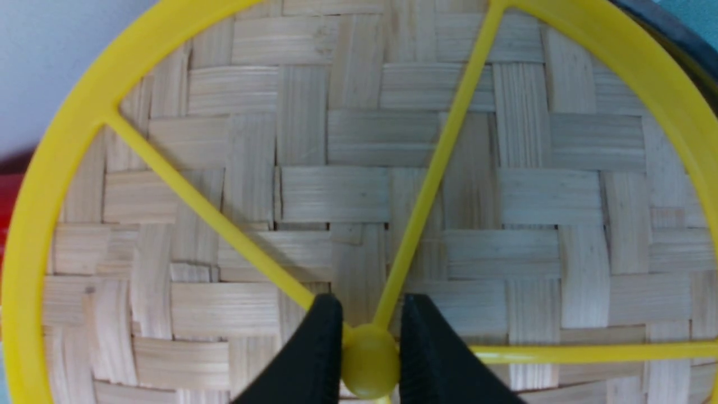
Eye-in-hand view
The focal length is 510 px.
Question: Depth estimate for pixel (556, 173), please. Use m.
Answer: 0.125

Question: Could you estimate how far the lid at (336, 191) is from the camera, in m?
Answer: 0.127

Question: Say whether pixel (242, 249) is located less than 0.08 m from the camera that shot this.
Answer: no

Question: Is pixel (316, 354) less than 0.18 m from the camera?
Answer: yes

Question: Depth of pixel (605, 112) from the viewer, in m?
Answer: 0.127

